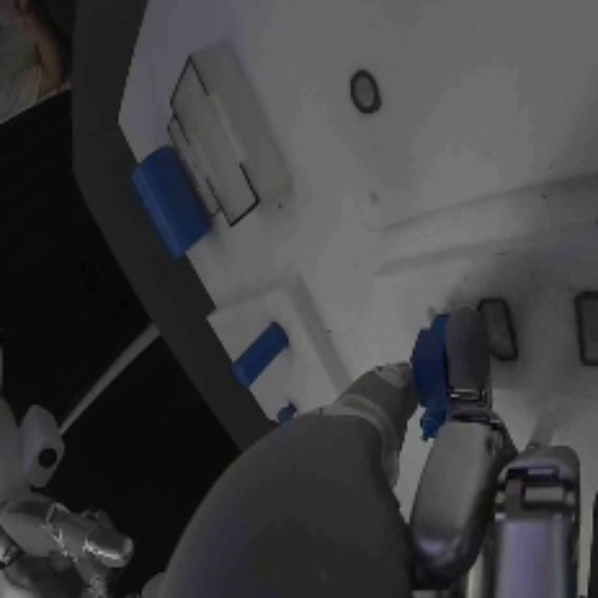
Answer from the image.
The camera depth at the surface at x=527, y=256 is 0.099 meters.
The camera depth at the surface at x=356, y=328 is 0.205 meters.
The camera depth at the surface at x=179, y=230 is 0.258 meters.
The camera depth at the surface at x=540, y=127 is 0.080 meters.
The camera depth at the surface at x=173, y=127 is 0.219 meters.
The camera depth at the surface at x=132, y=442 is 1.582 meters.
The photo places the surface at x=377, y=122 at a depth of 0.122 meters.
